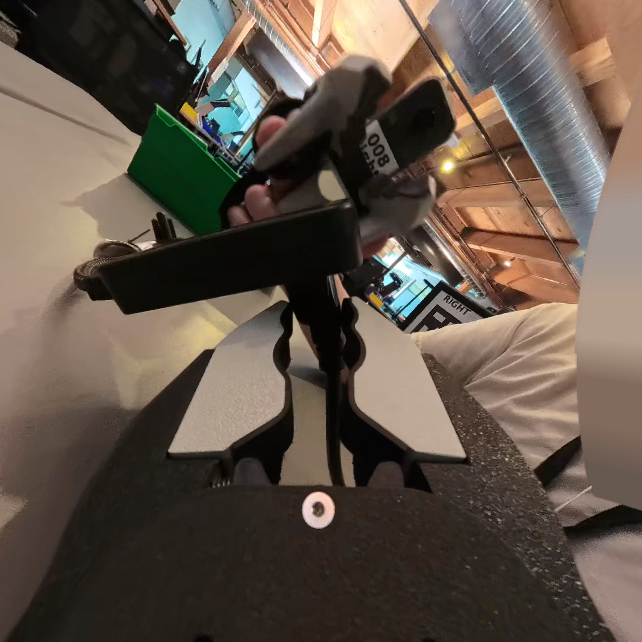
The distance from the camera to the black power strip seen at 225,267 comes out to 101 millimetres.
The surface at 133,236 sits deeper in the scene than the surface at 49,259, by 101 millimetres.
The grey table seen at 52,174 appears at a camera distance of 250 millimetres.
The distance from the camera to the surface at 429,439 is 66 millimetres.
